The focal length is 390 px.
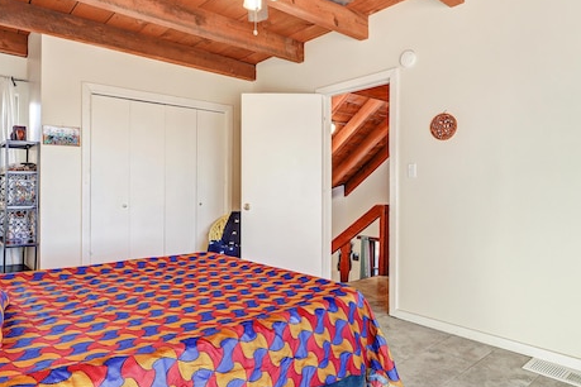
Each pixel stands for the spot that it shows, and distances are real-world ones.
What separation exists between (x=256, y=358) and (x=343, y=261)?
4.45 m

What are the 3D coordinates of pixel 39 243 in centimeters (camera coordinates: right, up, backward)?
(-213, -42, -326)

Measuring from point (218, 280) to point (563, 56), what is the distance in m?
2.42

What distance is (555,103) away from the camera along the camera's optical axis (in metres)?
2.45

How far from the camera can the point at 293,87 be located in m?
4.26

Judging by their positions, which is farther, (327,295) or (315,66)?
(315,66)

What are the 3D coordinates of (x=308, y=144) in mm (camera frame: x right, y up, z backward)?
(172, 483, -3910)

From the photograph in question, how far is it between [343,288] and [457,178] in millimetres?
1536

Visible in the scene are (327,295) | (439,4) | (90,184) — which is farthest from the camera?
(90,184)

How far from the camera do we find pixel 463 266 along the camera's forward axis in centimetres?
288

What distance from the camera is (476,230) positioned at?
9.22 ft

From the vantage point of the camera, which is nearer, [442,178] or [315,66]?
[442,178]

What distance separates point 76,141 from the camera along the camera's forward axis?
3.46m

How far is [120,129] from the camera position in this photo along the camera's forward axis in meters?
3.72

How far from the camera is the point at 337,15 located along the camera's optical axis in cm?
318

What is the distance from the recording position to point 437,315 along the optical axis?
9.94 ft

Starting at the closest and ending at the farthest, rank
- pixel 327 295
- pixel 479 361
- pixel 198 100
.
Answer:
pixel 327 295
pixel 479 361
pixel 198 100

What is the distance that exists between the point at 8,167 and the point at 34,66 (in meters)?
0.94

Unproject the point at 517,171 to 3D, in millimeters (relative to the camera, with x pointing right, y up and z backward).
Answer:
(1471, 144, -2611)

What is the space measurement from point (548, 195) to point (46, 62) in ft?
12.8

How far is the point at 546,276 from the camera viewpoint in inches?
98.4

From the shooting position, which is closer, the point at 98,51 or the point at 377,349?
the point at 377,349

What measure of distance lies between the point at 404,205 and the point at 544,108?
3.82 ft
